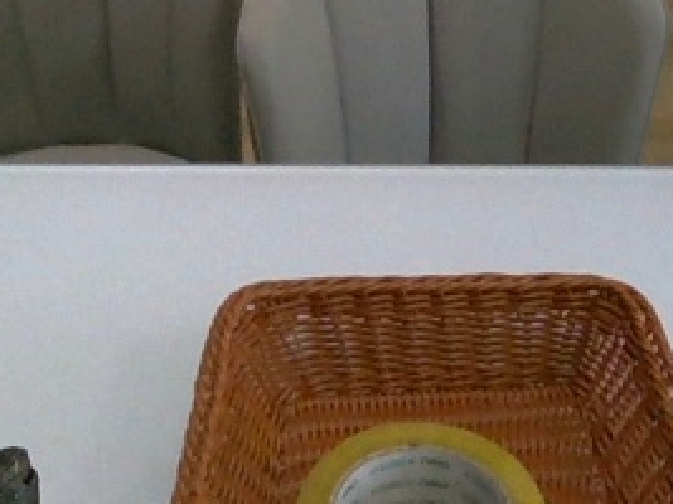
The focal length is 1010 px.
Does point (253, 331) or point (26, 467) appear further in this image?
point (253, 331)

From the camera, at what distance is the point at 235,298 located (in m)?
0.571

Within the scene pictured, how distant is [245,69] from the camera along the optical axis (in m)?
1.065

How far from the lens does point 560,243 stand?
0.743 meters

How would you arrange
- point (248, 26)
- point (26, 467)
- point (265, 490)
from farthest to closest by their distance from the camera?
point (248, 26) → point (265, 490) → point (26, 467)

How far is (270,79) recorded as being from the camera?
1070mm

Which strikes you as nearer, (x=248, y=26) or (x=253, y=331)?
(x=253, y=331)

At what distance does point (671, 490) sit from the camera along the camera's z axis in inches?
18.19

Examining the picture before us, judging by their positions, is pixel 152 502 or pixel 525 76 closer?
pixel 152 502

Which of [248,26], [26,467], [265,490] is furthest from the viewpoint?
[248,26]

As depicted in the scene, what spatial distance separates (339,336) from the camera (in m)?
0.582

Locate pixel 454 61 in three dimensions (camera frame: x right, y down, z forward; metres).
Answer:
(0.134, -0.215, 1.131)

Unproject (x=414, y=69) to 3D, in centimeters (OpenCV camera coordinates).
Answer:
(9.0, -20.8, 114.5)

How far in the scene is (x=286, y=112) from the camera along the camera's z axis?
43.10 inches

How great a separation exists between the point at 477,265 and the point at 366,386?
166mm

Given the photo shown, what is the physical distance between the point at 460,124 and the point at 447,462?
29.11 inches

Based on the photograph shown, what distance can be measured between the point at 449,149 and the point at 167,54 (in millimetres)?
444

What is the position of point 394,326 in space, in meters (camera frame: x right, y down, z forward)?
(0.034, 0.043, 0.579)

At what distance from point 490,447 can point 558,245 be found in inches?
11.68

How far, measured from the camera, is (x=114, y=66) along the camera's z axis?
4.782ft

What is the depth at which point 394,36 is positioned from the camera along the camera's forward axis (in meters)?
1.128

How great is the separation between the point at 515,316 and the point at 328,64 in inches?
24.43

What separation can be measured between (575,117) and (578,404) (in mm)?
584
